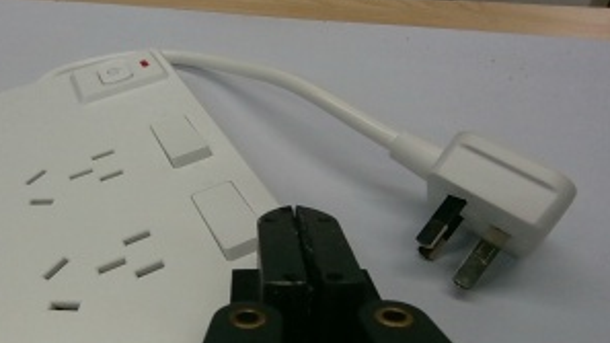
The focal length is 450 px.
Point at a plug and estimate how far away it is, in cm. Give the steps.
Pixel: (493, 192)
Endpoints: (431, 166), (533, 248)
Apparent size = sqrt((533 - 431)**2 + (248 - 166)**2) = 131 px
True size ~ 3.6 cm
Depth = focal length * true size / apparent size = 450 * 3.6 / 131 = 12.4 cm
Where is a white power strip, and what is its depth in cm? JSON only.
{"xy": [124, 198], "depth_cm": 13.9}
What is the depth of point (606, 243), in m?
0.145
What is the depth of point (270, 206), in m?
0.131
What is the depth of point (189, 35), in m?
0.270
